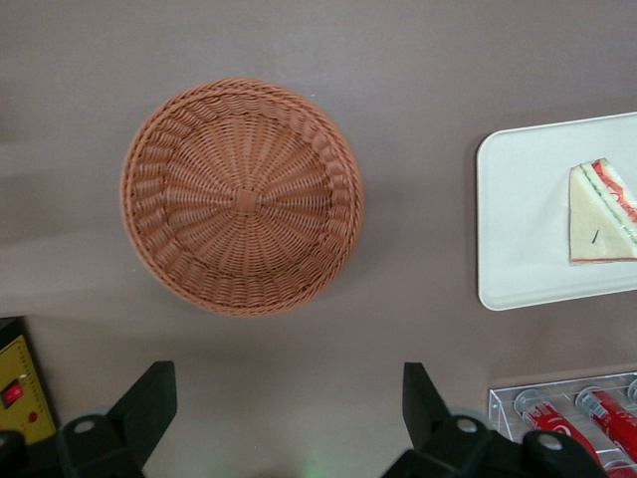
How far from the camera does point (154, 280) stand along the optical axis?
1.797 feet

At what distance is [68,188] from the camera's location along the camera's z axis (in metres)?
0.504

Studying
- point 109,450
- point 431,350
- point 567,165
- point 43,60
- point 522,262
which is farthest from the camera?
point 431,350

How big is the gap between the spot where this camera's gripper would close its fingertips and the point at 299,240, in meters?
0.369

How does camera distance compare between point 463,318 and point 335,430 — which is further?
point 335,430

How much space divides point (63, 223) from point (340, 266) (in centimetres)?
37.7

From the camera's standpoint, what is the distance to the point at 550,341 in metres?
0.619

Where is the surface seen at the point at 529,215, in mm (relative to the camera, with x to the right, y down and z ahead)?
(298, -41, 551)

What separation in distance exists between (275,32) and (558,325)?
59.8cm

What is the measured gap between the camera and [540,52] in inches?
19.27

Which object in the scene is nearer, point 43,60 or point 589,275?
point 43,60

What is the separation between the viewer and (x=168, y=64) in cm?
46.7

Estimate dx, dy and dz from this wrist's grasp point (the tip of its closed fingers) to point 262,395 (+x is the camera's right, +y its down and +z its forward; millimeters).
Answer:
(-82, 190, 452)

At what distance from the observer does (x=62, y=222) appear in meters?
0.516

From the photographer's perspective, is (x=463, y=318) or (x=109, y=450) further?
(x=463, y=318)

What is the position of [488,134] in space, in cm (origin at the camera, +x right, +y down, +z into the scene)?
(22.4, -14.7, 51.6)

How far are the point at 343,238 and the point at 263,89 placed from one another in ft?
0.657

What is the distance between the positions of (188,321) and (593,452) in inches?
23.60

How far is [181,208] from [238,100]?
0.529 ft

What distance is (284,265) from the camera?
0.538m

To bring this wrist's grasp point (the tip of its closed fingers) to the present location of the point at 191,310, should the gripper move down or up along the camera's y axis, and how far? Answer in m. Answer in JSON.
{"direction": "down", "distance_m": 0.044}

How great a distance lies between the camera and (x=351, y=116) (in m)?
0.498

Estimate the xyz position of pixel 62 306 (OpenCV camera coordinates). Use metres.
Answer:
(-0.373, 0.089, 0.552)

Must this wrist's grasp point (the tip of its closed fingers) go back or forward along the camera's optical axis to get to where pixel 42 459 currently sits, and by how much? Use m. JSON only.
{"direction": "back", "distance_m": 0.065}

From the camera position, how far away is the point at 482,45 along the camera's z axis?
19.01 inches

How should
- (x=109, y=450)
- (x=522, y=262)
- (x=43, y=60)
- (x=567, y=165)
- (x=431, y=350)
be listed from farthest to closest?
(x=431, y=350)
(x=522, y=262)
(x=567, y=165)
(x=43, y=60)
(x=109, y=450)

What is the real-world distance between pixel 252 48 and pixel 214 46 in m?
0.045
